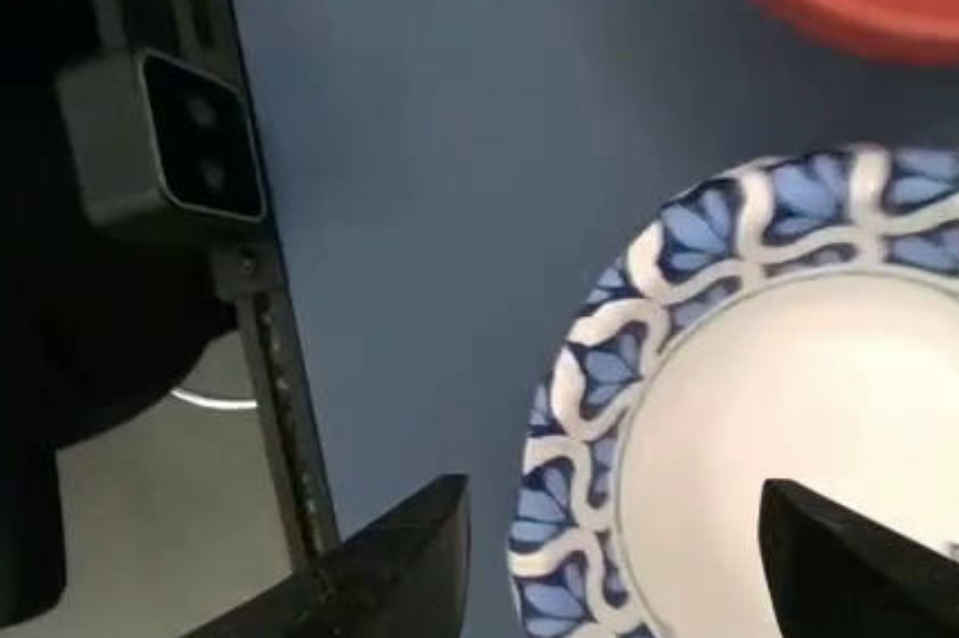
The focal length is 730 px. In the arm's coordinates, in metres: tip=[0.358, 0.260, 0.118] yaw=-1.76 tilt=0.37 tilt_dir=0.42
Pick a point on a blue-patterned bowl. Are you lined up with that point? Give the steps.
Blue-patterned bowl: at (829, 245)
Where the gripper would land: (665, 425)
Error right in the image ≈ 0.043 m
Error up in the image ≈ 0.049 m
Image right, in the arm's axes = (cos(yaw), sin(yaw)) = (cos(-1.76), sin(-1.76)) = (-0.188, -0.982)
Image up, in the arm's axes = (-sin(yaw), cos(yaw)) = (0.982, -0.188)
Move = error right × image right + error up × image up = 0.043 × (-0.188, -0.982) + 0.049 × (0.982, -0.188) = (0.040, -0.051) m
Goal = tip + move = (0.358, 0.260) + (0.040, -0.051) = (0.398, 0.209) m
Length of the move = √(0.040² + (-0.051)²) = 0.065 m
Lined up (within 0.02 m)? 0.065 ≥ 0.02, so no
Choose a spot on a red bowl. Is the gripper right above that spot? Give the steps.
Red bowl: at (906, 19)
Where the gripper would land: (665, 425)
Error right in the image ≈ 0.050 m
Error up in the image ≈ 0.087 m
Image right, in the arm's axes = (cos(yaw), sin(yaw)) = (cos(-1.76), sin(-1.76)) = (-0.188, -0.982)
Image up, in the arm's axes = (-sin(yaw), cos(yaw)) = (0.982, -0.188)
Move = error right × image right + error up × image up = 0.050 × (-0.188, -0.982) + 0.087 × (0.982, -0.188) = (0.076, -0.065) m
Goal = tip + move = (0.358, 0.260) + (0.076, -0.065) = (0.434, 0.195) m
Length of the move = √(0.076² + (-0.065)²) = 0.100 m
Lined up (within 0.02 m)? 0.100 ≥ 0.02, so no
